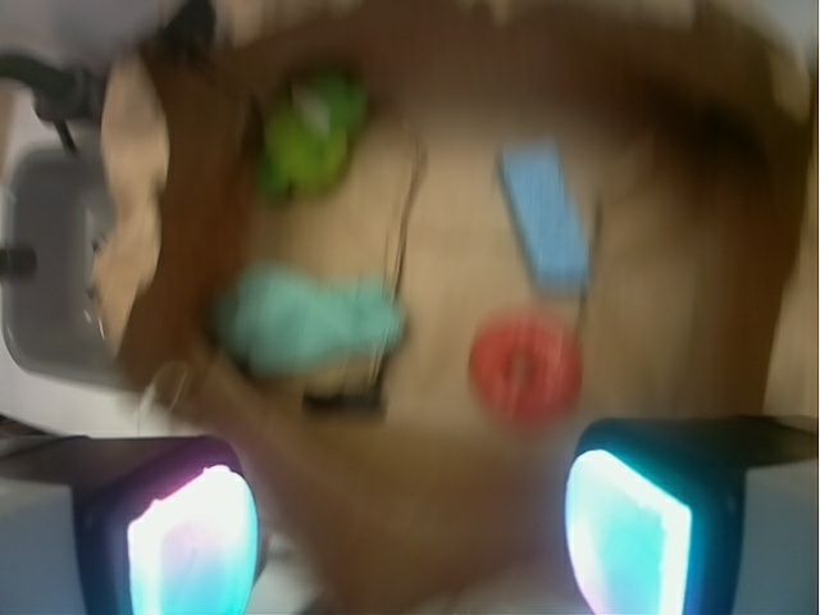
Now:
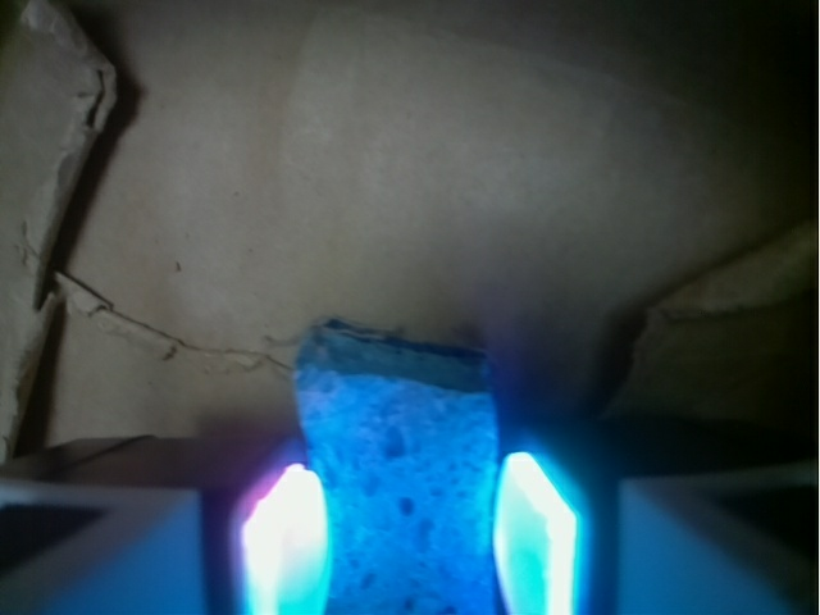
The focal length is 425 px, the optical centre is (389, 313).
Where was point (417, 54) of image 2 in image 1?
[452, 161]
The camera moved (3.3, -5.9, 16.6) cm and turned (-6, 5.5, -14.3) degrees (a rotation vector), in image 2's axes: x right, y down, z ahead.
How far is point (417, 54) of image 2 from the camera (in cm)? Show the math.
Same point in image 1: (452, 161)
Lens distortion: small
With the camera's turn undone = (452, 161) rotated by (6, -5.5, 14.3) degrees = (455, 128)
Disparity in y = 128 - 54 = 74 px
Pixels from centre = 128 - 313 = -185 px
Depth = (focal length * move down - pixels from centre * move ahead) / disparity = (425 * (-5.9) - (-185) * 16.6) / 74 = (-2507.5 - (-3071)) / 74 = 563.5 / 74 = 7.6 cm
